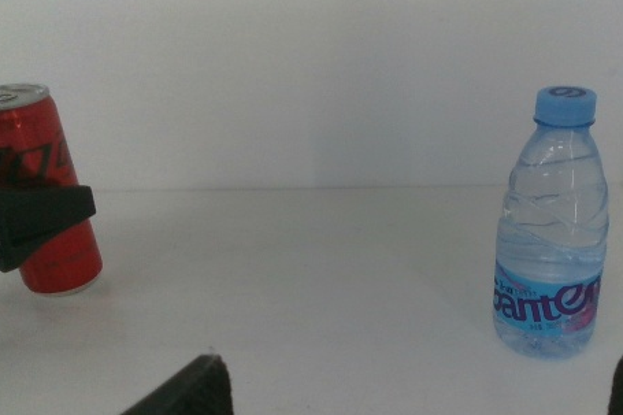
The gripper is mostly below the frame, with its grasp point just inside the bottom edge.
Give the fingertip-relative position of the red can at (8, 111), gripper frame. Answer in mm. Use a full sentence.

The hand-frame displacement from the fingertips to the red can at (8, 111) is 251 millimeters left, 12 millimeters up and 300 millimeters forward.

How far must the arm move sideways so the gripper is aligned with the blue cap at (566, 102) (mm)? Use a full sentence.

The arm's lateral step to align the jaws with the blue cap at (566, 102) is 90 millimeters right.

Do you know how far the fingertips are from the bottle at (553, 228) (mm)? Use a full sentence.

The bottle at (553, 228) lies roughly 262 millimeters from the fingertips.

